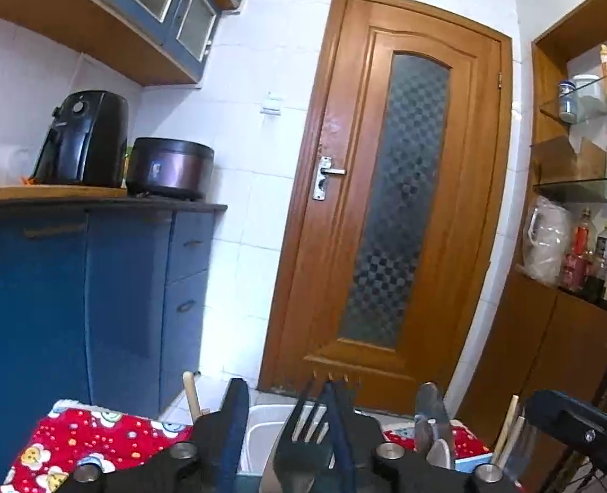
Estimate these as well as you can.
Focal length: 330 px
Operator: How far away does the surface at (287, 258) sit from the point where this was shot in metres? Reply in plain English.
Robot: Somewhere near 1.32 meters.
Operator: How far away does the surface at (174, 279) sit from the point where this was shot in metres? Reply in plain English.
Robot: Somewhere near 1.02 meters.
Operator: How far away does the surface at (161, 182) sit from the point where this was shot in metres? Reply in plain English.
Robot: Somewhere near 1.01 meters.
